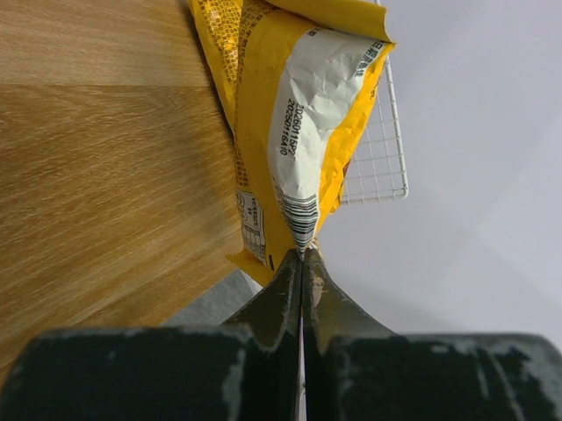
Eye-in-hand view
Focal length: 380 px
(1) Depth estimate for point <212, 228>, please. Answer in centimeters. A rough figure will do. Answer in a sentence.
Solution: The camera is separated from point <212, 228> by 19 cm.
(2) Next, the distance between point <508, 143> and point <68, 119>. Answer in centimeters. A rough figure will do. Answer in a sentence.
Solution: Point <68, 119> lies at a distance from point <508, 143> of about 60 cm.
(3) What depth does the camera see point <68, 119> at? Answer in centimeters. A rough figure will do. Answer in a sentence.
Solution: Along the camera's viewing axis, point <68, 119> is 13 cm out.
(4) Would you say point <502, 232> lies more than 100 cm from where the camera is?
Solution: no
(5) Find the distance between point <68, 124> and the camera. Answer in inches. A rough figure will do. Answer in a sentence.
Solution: The depth of point <68, 124> is 5 in.
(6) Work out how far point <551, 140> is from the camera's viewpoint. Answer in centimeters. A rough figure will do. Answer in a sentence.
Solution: Measured from the camera, point <551, 140> is 53 cm away.
